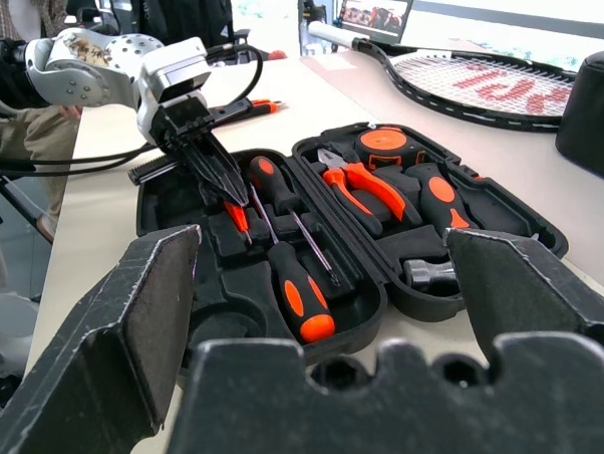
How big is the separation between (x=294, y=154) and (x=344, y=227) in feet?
0.383

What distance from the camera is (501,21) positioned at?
903 millimetres

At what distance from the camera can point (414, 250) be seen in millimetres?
282

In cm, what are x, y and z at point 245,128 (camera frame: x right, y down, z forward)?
(-7.6, -13.2, 52.8)

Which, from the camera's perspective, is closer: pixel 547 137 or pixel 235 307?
pixel 235 307

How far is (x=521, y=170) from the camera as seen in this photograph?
17.31 inches

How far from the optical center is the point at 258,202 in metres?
0.334

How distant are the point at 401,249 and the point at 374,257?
0.078ft

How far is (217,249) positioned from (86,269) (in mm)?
114

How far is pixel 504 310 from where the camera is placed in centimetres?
7.7

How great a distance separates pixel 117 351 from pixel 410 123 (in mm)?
537

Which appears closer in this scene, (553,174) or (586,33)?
(553,174)

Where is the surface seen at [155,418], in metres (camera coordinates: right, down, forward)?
(-0.025, 0.033, 0.068)

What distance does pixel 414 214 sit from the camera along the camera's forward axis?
31.2 centimetres

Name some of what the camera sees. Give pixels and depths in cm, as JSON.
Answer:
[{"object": "case", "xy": [332, 239], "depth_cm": 29.5}]

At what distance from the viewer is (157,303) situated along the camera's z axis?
0.070 metres

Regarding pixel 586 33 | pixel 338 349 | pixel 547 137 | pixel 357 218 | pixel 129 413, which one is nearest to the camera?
pixel 129 413

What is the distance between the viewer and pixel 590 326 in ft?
0.191
